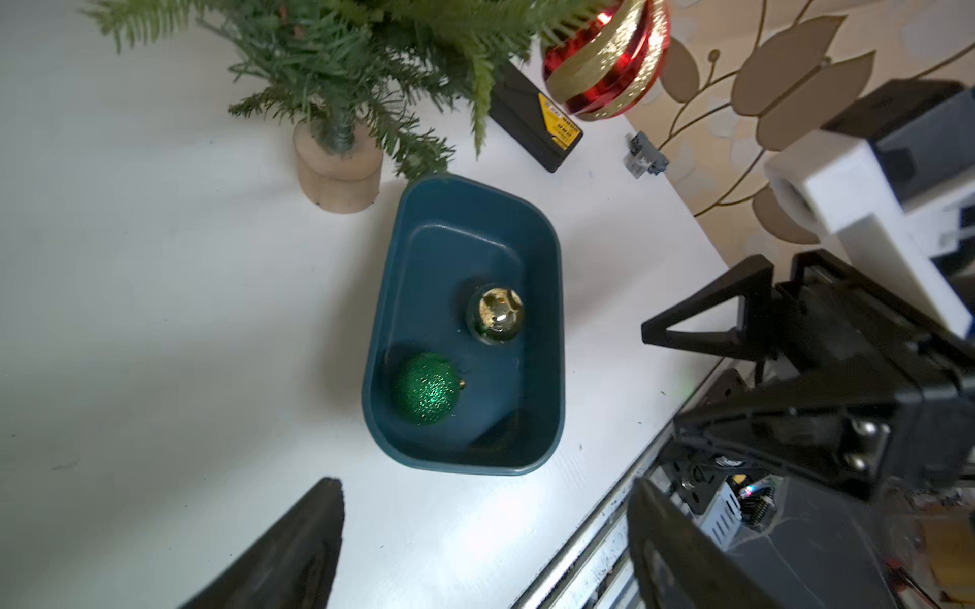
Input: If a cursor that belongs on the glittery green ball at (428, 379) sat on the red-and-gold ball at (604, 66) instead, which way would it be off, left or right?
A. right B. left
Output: A.
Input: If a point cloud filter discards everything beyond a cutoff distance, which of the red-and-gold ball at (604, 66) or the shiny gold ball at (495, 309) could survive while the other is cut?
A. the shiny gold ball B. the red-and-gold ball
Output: B.
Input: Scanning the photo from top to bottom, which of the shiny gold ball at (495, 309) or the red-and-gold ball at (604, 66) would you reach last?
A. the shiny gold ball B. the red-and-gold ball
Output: A.
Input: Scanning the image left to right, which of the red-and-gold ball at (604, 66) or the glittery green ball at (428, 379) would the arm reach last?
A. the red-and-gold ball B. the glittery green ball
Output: A.
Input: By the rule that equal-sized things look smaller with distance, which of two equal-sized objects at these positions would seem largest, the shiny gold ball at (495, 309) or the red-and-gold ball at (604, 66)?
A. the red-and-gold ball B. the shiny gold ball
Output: A.
